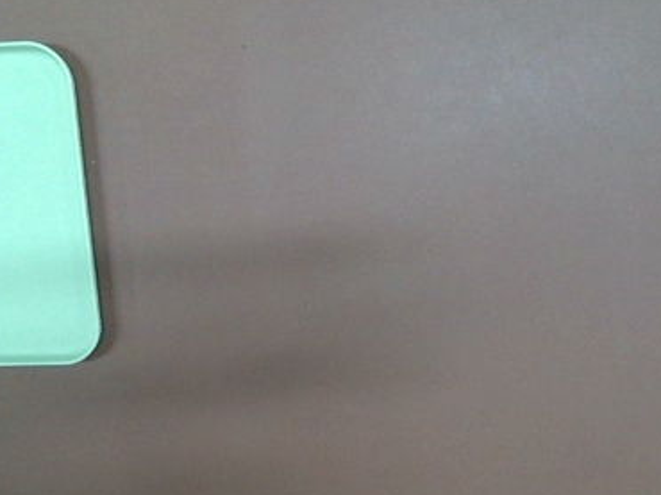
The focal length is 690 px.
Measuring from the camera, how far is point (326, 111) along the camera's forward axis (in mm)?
560

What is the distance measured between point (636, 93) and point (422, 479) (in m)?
0.36

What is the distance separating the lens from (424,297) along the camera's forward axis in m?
0.57

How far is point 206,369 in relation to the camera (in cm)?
59.8

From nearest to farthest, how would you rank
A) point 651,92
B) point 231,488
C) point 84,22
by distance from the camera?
point 651,92
point 84,22
point 231,488

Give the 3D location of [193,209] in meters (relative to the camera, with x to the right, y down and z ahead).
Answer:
(-0.112, -0.030, 0.581)

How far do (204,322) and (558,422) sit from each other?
0.32 m

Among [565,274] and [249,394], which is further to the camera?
[249,394]

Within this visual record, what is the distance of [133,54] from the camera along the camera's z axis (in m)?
0.57

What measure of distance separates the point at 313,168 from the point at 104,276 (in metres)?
0.20

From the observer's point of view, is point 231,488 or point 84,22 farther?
point 231,488

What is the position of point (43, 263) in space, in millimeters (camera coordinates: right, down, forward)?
(-243, 15, 597)

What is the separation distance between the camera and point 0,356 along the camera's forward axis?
61.3cm

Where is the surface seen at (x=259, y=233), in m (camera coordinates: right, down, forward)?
(-0.058, -0.011, 0.578)

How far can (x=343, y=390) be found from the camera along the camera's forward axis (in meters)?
0.59

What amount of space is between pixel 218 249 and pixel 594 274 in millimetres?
310

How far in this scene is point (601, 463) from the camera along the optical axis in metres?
0.57

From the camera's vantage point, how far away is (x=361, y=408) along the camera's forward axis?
0.59m

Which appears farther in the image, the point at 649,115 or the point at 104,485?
the point at 104,485

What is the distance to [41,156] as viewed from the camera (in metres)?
0.58

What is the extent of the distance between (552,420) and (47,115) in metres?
0.49

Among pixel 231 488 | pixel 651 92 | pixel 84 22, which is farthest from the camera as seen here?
pixel 231 488

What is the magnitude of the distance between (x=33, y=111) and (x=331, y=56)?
24.7 cm
